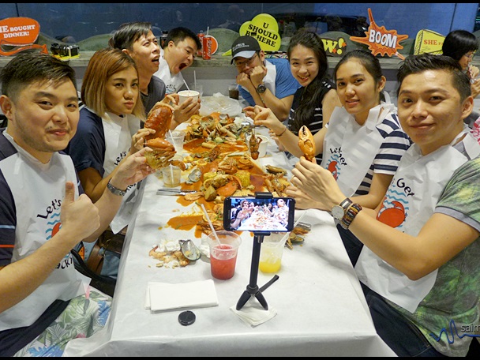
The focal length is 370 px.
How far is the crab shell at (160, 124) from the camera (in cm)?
261.9
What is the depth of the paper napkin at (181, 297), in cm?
159.7
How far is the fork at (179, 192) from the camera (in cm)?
255.3
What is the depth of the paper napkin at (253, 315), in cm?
151.5
